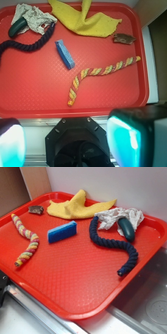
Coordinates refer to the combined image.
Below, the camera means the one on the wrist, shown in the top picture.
Input: distance from camera to the tray seen at column 31, row 97?
A) 70 mm B) 277 mm C) 551 mm D) 139 mm
Output: B)
Input: How far into the scene is the surface at column 22, row 30, counting from the camera?
A) 132 mm B) 284 mm
Output: B)
Input: dist the surface at column 17, row 77 to the tray seen at column 31, row 97?
A) 65 mm B) 130 mm C) 32 mm D) 16 mm
Output: A)
Input: Which is closer to the camera if you compare the surface at column 128, row 74 and the surface at column 8, row 103?
A) the surface at column 128, row 74 B) the surface at column 8, row 103
Output: B)
